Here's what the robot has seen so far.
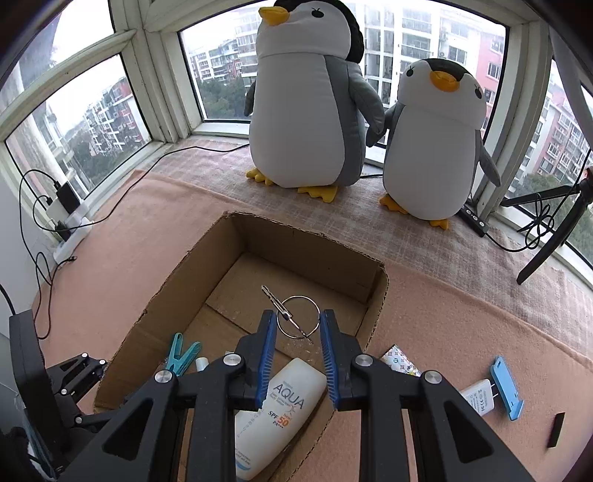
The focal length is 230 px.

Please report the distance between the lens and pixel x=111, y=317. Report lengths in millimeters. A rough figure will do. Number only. 230
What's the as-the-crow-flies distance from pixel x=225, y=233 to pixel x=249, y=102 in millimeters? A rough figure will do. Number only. 227
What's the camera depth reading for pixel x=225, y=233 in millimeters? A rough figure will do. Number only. 228
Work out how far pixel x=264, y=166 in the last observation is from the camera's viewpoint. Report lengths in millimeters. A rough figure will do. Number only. 318
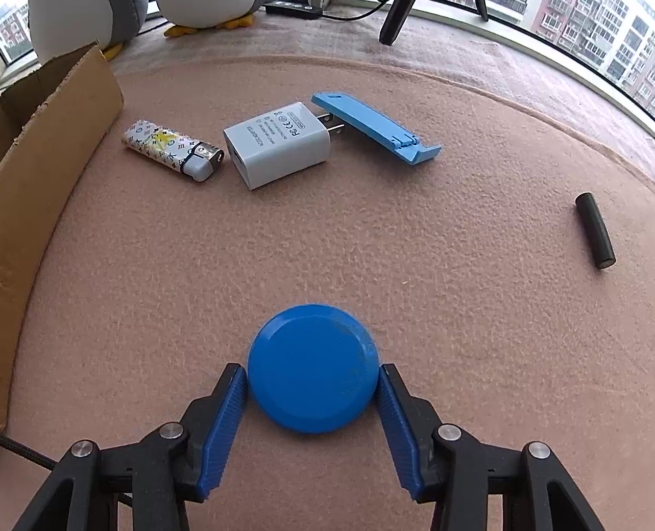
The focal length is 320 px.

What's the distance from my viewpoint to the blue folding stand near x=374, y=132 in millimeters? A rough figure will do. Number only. 159
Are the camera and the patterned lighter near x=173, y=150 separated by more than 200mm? nope
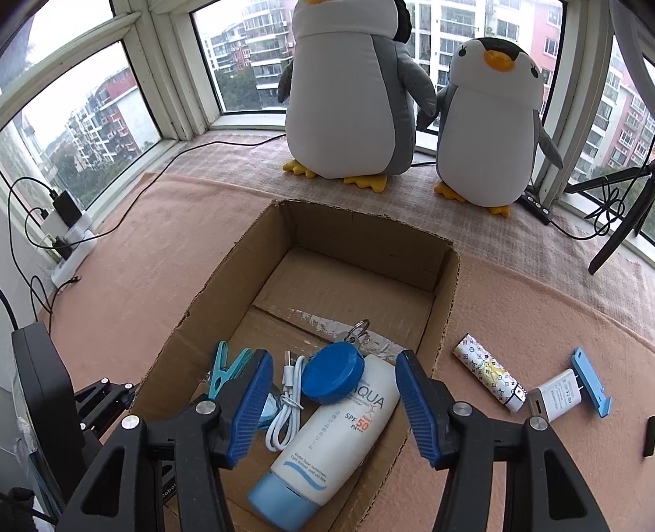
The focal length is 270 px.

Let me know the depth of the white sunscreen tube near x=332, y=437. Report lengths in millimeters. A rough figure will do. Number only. 147
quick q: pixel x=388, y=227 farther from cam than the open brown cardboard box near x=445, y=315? yep
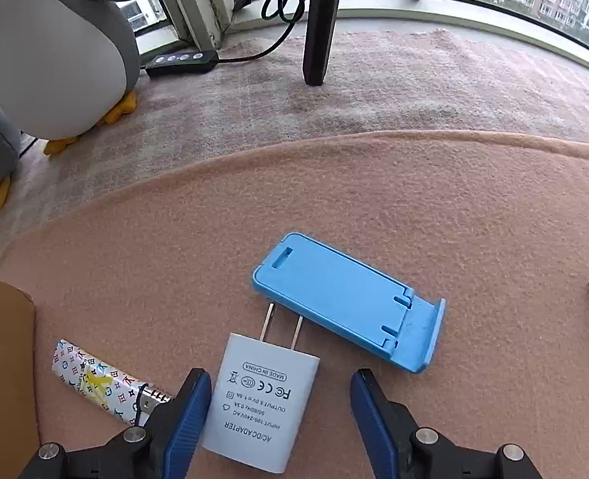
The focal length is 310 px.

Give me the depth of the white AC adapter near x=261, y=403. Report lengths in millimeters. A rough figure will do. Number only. 98
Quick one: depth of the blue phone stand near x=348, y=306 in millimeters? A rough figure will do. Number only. 117
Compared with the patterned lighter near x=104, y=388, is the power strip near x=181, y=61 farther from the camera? yep
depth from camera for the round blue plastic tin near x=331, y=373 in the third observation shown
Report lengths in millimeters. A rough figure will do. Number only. 177
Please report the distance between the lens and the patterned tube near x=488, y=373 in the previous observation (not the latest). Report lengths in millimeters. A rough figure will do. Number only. 178
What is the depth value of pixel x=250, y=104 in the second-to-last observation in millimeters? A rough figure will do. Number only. 499
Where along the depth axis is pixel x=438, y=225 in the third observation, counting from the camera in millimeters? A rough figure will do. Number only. 291
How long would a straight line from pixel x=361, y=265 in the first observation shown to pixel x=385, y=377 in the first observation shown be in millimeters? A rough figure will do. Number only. 124
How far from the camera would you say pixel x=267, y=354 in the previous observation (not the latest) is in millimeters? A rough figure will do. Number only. 110
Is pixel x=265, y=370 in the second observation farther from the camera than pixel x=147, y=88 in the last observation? nope
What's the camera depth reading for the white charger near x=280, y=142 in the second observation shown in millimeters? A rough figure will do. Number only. 146
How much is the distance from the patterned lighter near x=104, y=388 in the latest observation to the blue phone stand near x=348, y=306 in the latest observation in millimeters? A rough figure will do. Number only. 120
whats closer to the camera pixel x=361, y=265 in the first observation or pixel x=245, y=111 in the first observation pixel x=361, y=265 in the first observation
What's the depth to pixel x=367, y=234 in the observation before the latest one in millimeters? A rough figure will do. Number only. 228
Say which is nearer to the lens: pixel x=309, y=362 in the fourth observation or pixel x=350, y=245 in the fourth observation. pixel x=309, y=362 in the fourth observation
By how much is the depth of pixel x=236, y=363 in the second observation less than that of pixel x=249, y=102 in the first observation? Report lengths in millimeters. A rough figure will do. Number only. 183
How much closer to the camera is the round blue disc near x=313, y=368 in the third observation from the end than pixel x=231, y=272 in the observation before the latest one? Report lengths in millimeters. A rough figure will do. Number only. 107
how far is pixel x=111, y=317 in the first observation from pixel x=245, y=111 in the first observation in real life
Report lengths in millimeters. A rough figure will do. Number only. 370
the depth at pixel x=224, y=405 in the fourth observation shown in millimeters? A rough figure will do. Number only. 98
